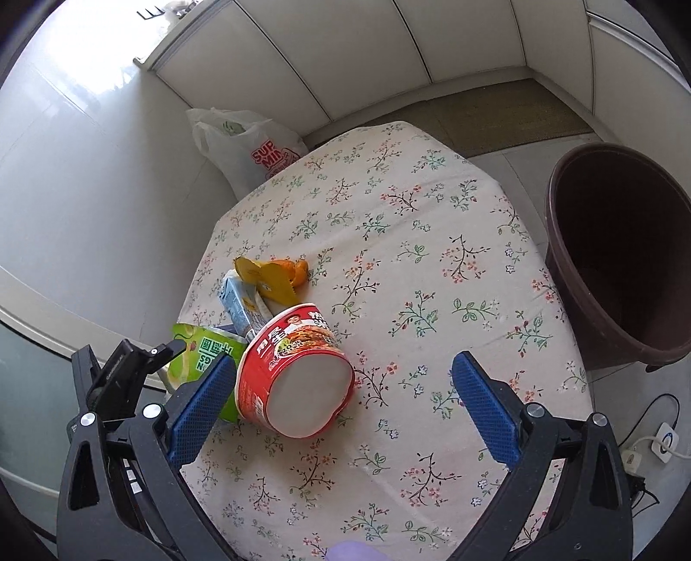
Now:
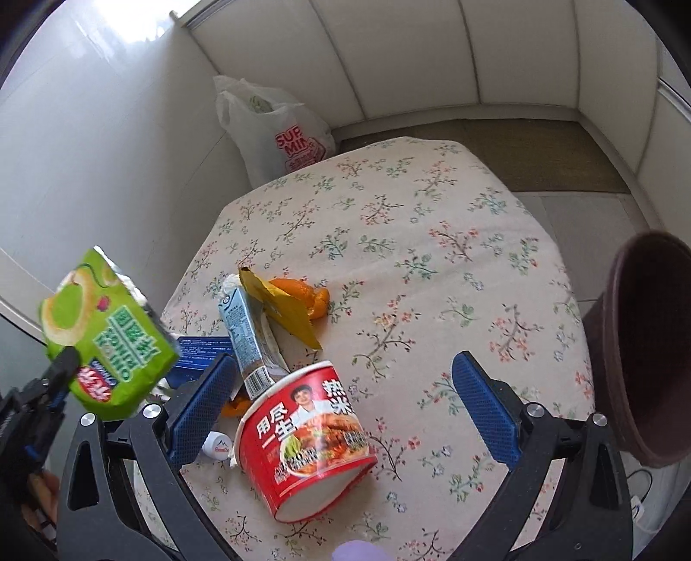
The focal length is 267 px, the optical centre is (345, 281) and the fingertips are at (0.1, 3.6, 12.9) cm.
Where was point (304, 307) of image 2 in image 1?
[287, 278]
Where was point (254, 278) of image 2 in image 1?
[244, 261]
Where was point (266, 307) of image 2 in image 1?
[259, 287]
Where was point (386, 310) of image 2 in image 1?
[353, 265]
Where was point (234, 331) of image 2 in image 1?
[230, 311]
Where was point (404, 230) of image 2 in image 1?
[361, 200]
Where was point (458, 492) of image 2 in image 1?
[442, 409]
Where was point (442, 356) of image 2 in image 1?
[403, 289]
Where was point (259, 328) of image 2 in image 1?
[253, 304]
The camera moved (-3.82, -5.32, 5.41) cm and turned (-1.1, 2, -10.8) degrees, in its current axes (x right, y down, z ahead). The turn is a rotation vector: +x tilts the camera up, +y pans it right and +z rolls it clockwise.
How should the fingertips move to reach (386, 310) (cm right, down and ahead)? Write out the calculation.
Match in image 1: (353, 265)
Lens distortion: small
With the camera's turn undone = (353, 265) rotated by (1.1, -2, 10.8) degrees = (347, 261)
Parallax in y = 261 − 310 = -49 px
Pixels from centre = 261 − 281 = -20 px
Depth = (focal length × move down − pixels from centre × move ahead) ÷ parallax = (267 × (-5.32) − (-20) × 5.41) ÷ (-49) = (-1420.44 − (-108.2)) ÷ (-49) = -1312.24 ÷ (-49) = 26.8 cm
Right of the camera = (x − centre x) × depth ÷ focal length = (386 − 345) × 26.8 ÷ 267 = 4.1 cm
Down from the camera = (y − centre y) × depth ÷ focal length = (310 − 281) × 26.8 ÷ 267 = 2.9 cm
Offset = (right, down, depth) − fingertips = (4.1, 2.9, 26.8) − (0.1, 3.6, 12.9) = (4.0, -0.7, 13.9) cm
Between the fingers? no
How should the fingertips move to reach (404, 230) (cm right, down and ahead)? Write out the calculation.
Match in image 1: (361, 200)
Lens distortion: small
With the camera's turn undone = (361, 200) rotated by (1.1, -2, 10.8) degrees = (367, 198)
Parallax in x = 367 − 404 = -37 px
Pixels from centre = 367 − 345 = 22 px
Depth = (focal length × move right − pixels from centre × move ahead) ÷ parallax = (267 × (-3.82) − 22 × 5.41) ÷ (-37) = (-1019.94 − 119.02) ÷ (-37) = -1138.96 ÷ (-37) = 30.8 cm
Right of the camera ≈ 7.0 cm
Down from the camera ≈ -6.1 cm
Offset = (right, down, depth) − fingertips = (7.0, -6.1, 30.8) − (0.1, 3.6, 12.9) = (6.9, -9.7, 17.9) cm
Between the fingers? no
